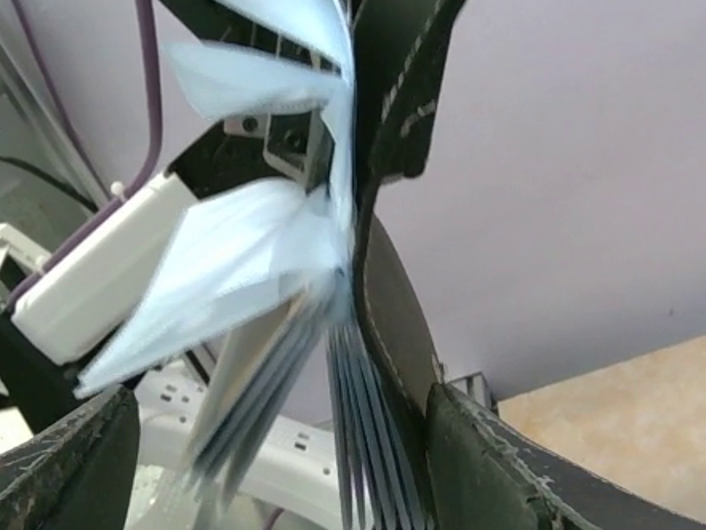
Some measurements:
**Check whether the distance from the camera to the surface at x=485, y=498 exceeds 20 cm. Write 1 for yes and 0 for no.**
0

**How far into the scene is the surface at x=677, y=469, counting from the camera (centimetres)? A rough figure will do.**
58

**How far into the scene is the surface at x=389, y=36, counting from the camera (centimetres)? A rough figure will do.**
12

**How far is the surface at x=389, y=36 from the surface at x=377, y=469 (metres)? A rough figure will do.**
0.08

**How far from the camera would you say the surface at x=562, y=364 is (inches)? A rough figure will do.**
32

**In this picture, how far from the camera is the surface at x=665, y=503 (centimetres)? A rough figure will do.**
56

